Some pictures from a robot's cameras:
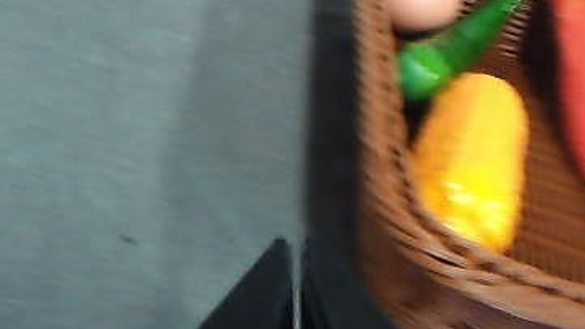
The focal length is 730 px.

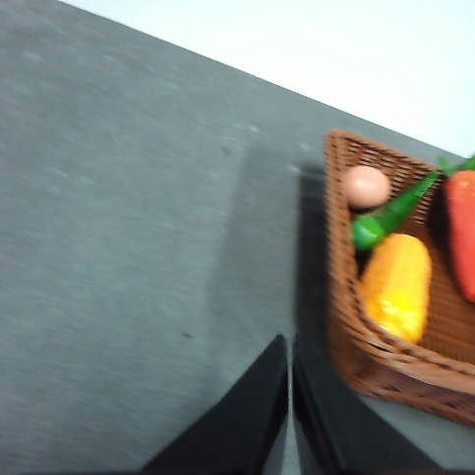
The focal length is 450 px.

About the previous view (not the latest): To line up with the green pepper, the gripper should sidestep right.
